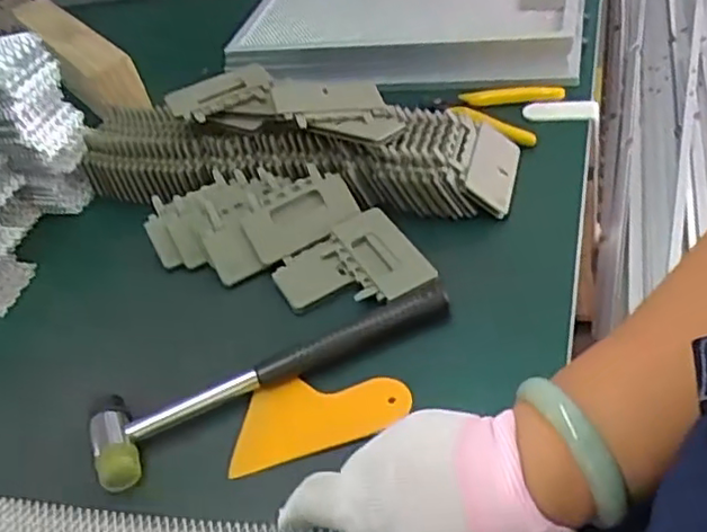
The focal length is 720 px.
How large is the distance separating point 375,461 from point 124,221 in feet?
1.198

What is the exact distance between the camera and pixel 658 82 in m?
0.843

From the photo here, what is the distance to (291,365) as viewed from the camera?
0.447 meters

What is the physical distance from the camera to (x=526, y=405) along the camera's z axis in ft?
1.089

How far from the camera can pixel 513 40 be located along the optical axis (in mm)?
628

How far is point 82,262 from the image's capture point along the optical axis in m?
0.594

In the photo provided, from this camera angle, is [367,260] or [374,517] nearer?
[374,517]

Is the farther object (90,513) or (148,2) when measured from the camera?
(148,2)

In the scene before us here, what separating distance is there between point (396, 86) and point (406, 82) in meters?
0.012

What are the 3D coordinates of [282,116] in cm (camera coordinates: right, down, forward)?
(-5.5, -11.4, 54.8)

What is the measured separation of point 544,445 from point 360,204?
0.885 feet

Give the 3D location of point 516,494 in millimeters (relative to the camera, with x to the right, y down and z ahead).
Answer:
(69, 97, 305)

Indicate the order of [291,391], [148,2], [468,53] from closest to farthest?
[291,391] < [468,53] < [148,2]

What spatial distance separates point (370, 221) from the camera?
0.530 metres

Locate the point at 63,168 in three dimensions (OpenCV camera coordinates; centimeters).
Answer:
(-24.9, -8.4, 61.5)

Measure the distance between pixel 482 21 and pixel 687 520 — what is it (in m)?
0.803

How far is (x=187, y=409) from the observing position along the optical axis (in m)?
0.434

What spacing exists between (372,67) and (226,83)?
0.488 feet

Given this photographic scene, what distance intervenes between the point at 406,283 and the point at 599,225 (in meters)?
0.290

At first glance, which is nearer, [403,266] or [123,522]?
[123,522]

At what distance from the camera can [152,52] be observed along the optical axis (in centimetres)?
115.3

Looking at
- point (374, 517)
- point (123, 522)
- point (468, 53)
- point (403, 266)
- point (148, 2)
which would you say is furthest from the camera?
point (148, 2)

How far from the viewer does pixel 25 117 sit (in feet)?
1.933
